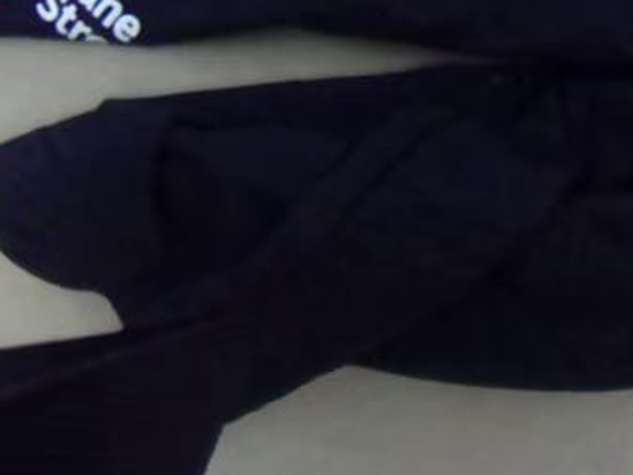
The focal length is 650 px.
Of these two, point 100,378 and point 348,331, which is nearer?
point 100,378

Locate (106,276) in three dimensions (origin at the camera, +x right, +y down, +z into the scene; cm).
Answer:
(-5.5, 1.1, 16.3)

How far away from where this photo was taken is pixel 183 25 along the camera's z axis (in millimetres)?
172

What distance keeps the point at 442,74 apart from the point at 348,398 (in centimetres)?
9.7

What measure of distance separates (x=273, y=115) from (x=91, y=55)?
2.43 inches

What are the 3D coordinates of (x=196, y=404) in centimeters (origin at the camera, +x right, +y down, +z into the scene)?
(-1.9, 2.5, 9.5)

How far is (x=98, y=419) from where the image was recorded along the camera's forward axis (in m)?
0.07

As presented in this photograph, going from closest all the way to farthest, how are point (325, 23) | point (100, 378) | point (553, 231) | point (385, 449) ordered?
point (100, 378) → point (553, 231) → point (325, 23) → point (385, 449)

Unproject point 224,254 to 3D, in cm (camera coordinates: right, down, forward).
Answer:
(-2.2, 0.4, 15.2)

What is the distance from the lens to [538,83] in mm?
163

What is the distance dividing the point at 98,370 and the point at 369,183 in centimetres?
8.3

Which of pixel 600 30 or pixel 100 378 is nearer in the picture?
pixel 100 378

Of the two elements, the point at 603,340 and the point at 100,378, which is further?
the point at 603,340

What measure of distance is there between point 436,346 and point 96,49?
129 millimetres

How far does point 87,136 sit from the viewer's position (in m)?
0.16

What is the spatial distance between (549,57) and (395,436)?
0.383 ft

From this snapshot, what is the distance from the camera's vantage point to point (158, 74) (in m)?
0.18

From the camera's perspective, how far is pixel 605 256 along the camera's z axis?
14.3cm

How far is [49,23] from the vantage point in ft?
0.57

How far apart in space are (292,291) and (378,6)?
0.07 metres

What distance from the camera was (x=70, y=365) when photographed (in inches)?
2.68

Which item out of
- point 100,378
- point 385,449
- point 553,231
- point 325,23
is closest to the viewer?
point 100,378

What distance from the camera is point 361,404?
0.19 metres
